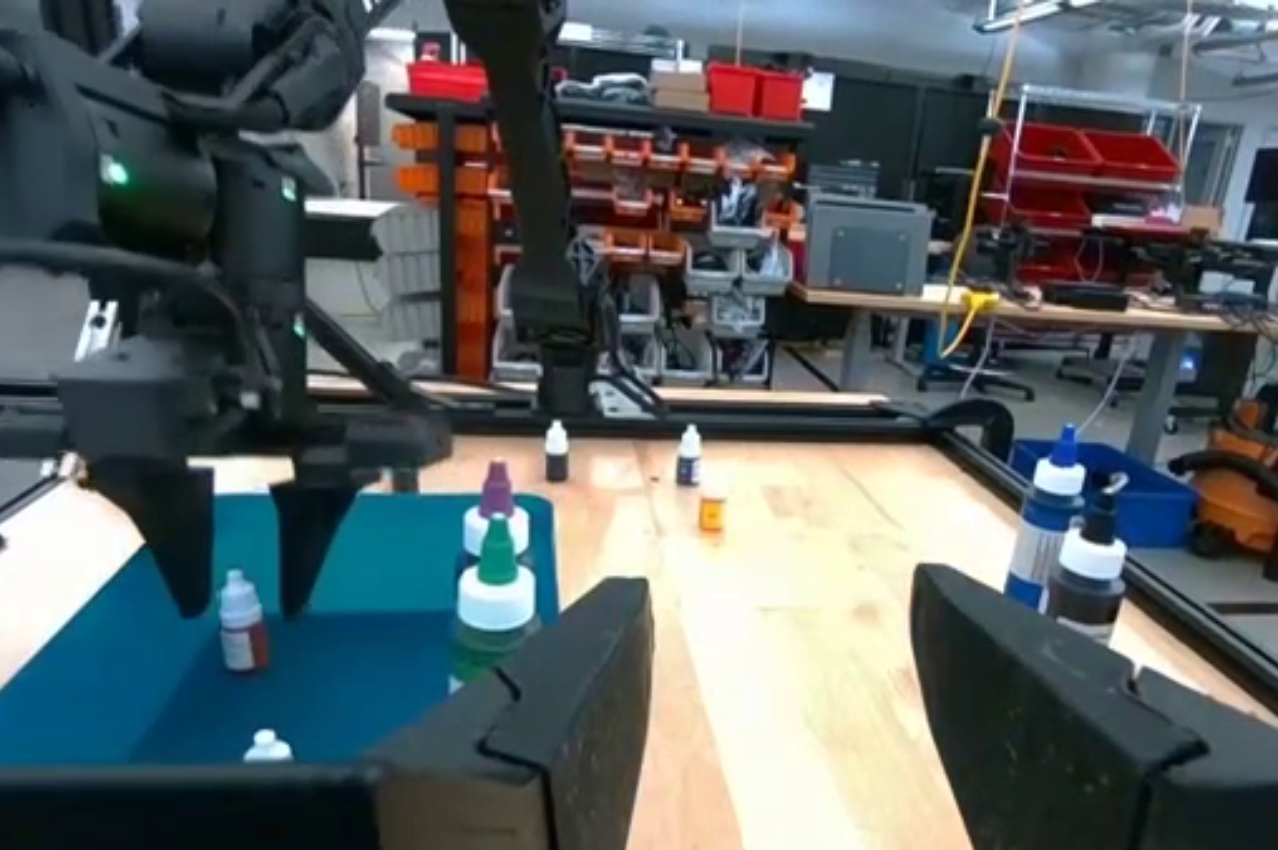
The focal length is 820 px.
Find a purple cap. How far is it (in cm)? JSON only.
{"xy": [496, 481], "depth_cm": 33.9}
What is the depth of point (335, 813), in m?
0.035
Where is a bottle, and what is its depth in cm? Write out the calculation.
Location: (245, 640)
Opposite edges: (237, 569), (248, 671)
Size in the image = sqrt((248 - 237)**2 + (671 - 569)**2) = 103 px
Actual size ~ 5.0 cm
Depth = focal length * actual size / size in the image = 820 * 5.0 / 103 = 39.8 cm
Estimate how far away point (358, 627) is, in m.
0.434
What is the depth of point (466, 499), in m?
0.441
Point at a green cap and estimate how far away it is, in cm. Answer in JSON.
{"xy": [496, 554], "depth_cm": 29.6}
